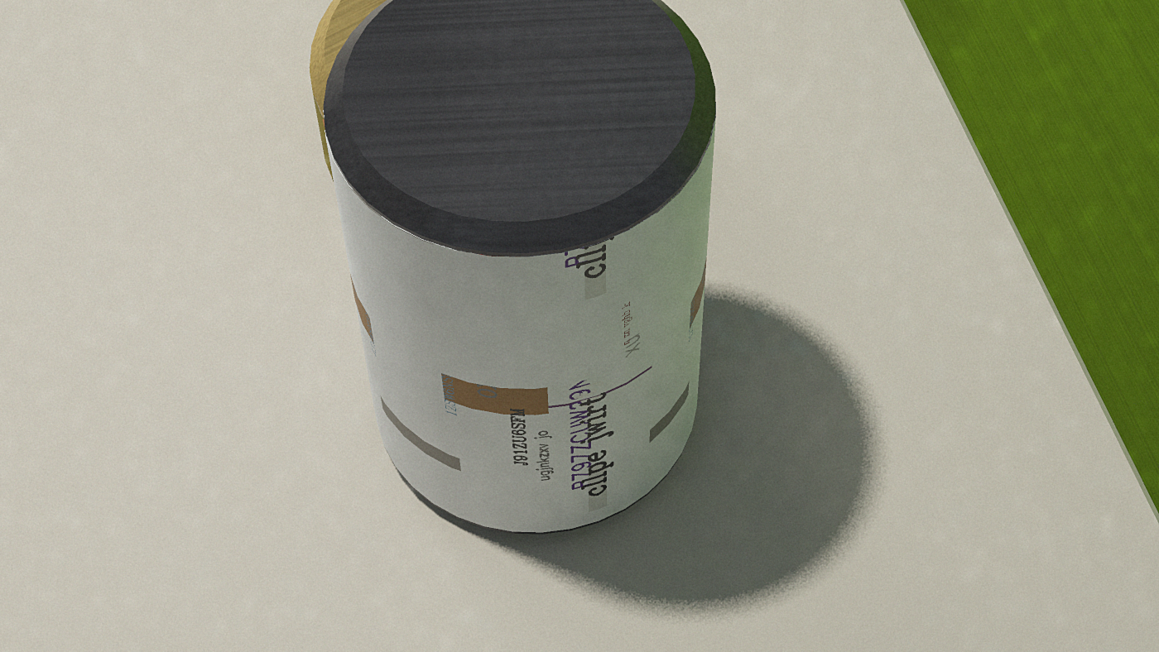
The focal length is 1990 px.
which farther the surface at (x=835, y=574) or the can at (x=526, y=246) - the surface at (x=835, y=574)
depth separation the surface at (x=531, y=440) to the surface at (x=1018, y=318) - 3 inches
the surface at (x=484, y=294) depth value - 14 inches
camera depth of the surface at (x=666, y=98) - 15 inches
